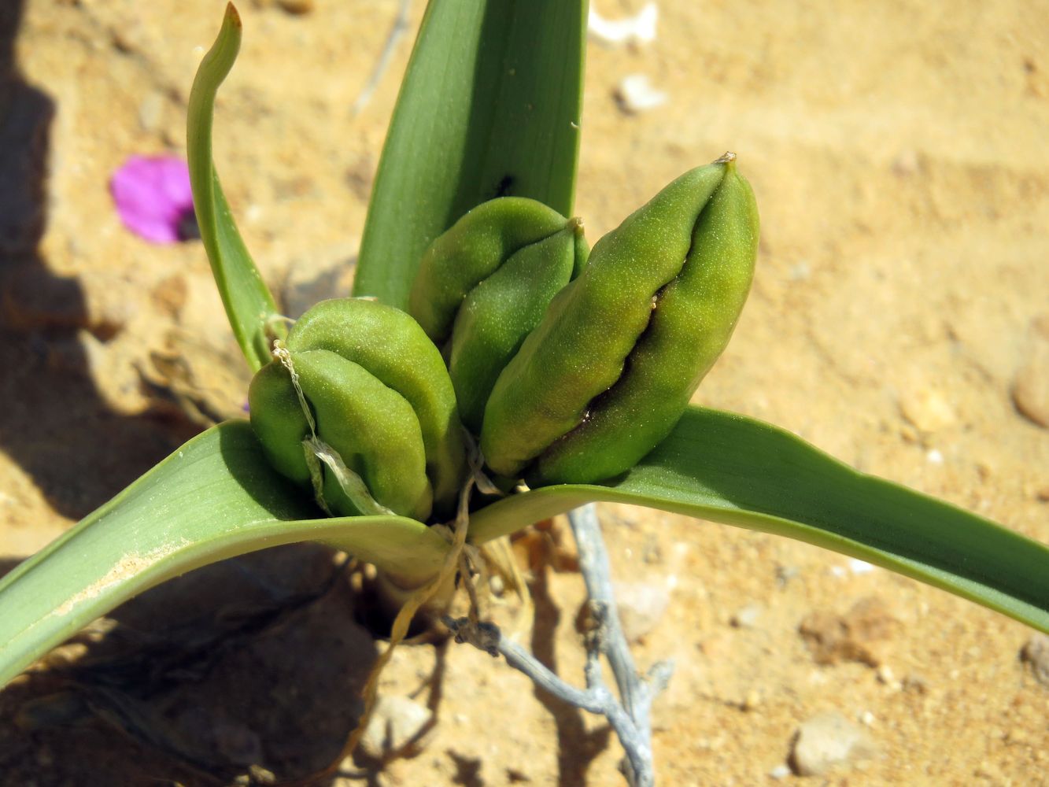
Q: please estimate depth for the small pebble at pixel 851,633
(in cm) Leave out the unit.
A: 18.5
Q: Tell me how far into the scene the purple flower fragment at pixel 155,198 sits, measured from the camera. (in cm) Leave out the unit.
A: 22.1
Q: Please compare point 736,24 and the seed pod cluster at pixel 513,351 and say which is nearer to the camera.
A: seed pod cluster at pixel 513,351
Q: How far off is point 706,286 from whoever took this picture in cm? Leave out the unit.
A: 12.4
Q: Along the camera's viewing axis, how much farther is point 925,350 than the seed pod with brown streak at pixel 629,336 in cm? Leave out the unit.
A: 8.7
Q: how far the seed pod cluster at pixel 513,351 from the purple flower fragment at pixel 155,198
(in cm) Leave out the unit.
A: 10.2
